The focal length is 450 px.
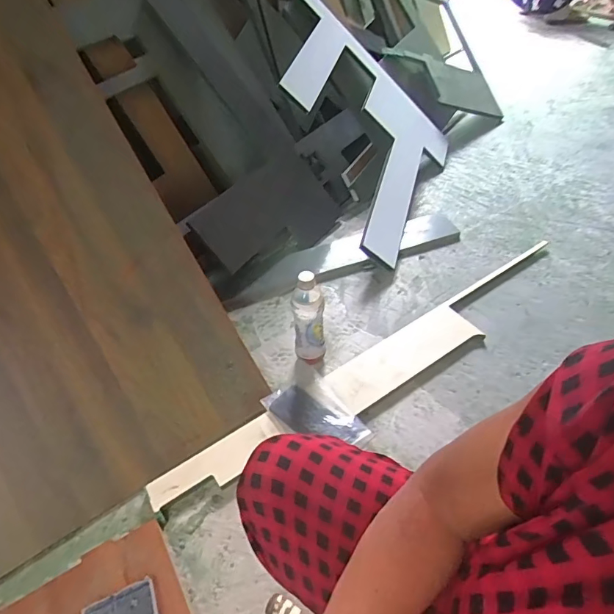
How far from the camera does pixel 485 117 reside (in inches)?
66.43

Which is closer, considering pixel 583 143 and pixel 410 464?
pixel 410 464

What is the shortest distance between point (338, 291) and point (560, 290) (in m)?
0.520

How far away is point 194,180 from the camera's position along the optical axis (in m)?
1.273

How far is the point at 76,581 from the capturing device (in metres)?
0.669

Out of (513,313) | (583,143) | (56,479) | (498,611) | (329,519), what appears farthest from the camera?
(583,143)

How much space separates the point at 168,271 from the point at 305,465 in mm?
552

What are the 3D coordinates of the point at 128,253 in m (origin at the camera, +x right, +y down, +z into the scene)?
(-0.342, -0.104, 0.858)

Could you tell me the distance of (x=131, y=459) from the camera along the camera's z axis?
2.578 ft

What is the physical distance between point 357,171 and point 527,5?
1.800m

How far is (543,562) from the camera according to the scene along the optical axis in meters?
0.228

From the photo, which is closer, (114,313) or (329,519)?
(329,519)

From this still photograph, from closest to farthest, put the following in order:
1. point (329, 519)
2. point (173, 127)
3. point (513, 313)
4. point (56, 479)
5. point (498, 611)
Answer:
point (498, 611) < point (329, 519) < point (56, 479) < point (513, 313) < point (173, 127)

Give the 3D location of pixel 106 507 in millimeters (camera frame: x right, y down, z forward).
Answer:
(-338, 338, 756)

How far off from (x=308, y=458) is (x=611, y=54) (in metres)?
2.454

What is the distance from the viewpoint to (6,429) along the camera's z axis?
0.736 m

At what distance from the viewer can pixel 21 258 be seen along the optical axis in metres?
0.797

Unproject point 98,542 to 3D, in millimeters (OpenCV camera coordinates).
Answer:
(-344, 387, 735)

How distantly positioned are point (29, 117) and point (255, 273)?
1.848 feet

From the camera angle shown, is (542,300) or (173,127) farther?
(173,127)

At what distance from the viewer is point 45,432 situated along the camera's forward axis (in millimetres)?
756

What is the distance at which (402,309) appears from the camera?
1.046 metres

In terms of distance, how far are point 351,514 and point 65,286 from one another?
2.174 feet
